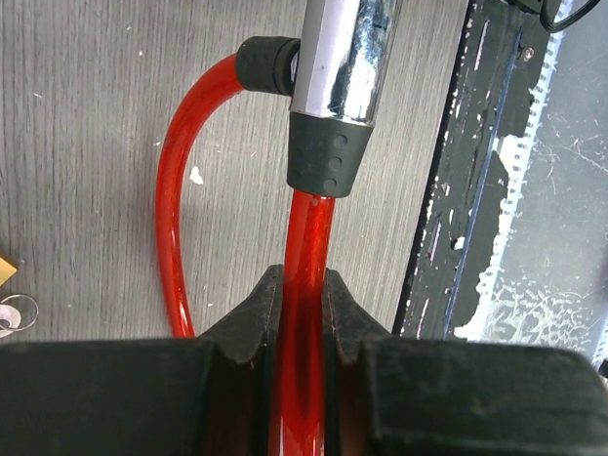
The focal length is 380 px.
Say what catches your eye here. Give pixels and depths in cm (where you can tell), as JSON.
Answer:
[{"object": "red cable", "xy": [173, 191]}, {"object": "black collar", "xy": [329, 153], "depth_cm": 10.2}]

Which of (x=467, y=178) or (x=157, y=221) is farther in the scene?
(x=467, y=178)

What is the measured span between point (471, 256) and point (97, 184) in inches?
12.85

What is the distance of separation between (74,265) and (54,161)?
0.054m

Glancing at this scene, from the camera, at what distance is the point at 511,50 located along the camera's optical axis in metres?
0.330

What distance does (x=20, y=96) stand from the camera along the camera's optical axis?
17.2 centimetres

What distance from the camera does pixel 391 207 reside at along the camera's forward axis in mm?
305

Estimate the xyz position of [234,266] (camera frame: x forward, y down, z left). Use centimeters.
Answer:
(24.8, 2.5, 4.5)

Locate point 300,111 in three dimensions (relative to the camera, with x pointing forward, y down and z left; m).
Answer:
(0.102, -0.031, 0.001)

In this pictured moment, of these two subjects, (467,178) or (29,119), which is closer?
(29,119)

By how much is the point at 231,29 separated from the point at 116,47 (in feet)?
0.200

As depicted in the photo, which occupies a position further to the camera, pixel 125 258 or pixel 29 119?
pixel 125 258

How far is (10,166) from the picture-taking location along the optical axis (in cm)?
17.6

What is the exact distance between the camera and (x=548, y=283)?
1.529 feet

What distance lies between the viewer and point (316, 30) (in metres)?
0.095

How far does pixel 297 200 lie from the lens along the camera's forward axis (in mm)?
111

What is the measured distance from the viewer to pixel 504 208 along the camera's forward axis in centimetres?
37.9
